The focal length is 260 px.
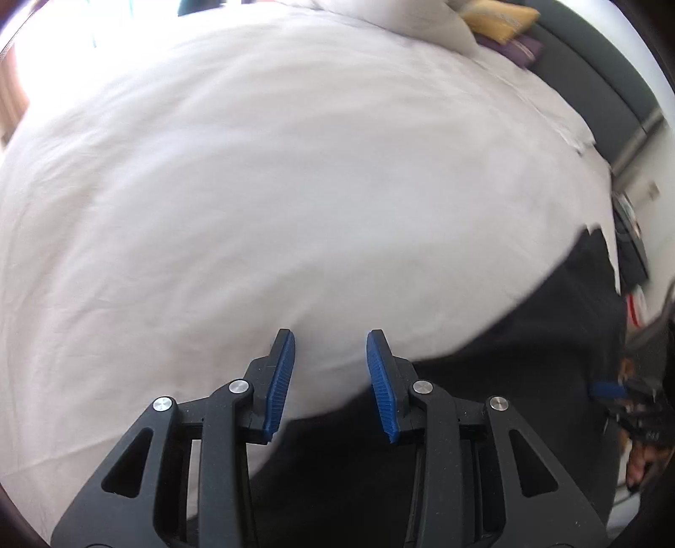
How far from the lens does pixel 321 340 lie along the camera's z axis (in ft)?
0.520

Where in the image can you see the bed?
[295,189]

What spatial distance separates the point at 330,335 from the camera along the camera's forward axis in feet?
0.526
